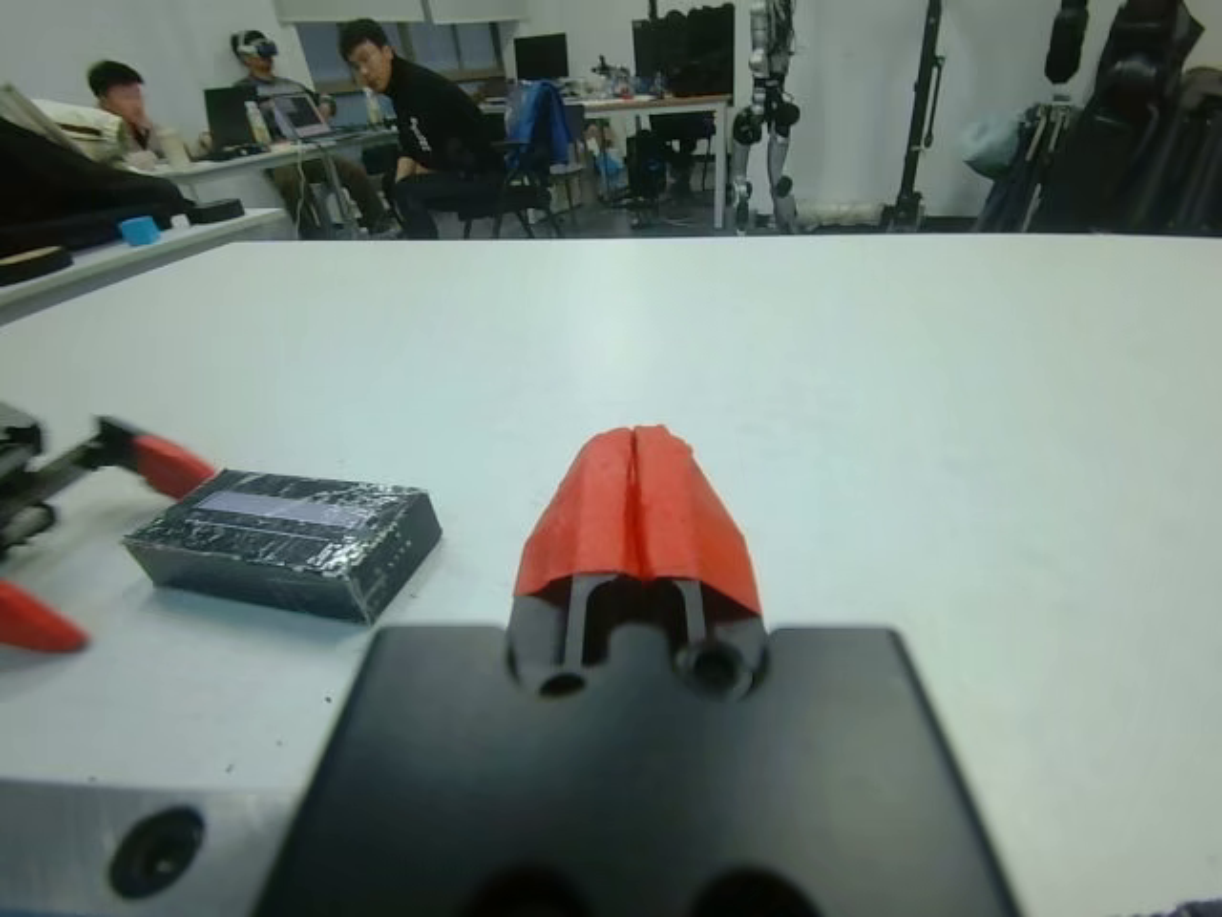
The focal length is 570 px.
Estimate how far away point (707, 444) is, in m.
0.304
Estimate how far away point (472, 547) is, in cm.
25.0
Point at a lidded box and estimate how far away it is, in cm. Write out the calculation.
Location: (287, 537)
Opposite edges: (140, 527), (422, 560)
Size in pixels = sqrt((422 - 140)^2 + (560 - 527)^2) = 284 px
True size ≈ 12.2 cm
Distance = focal length * true size / size in pixels = 570 * 12.2 / 284 = 24.5 cm
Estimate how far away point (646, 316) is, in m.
0.472
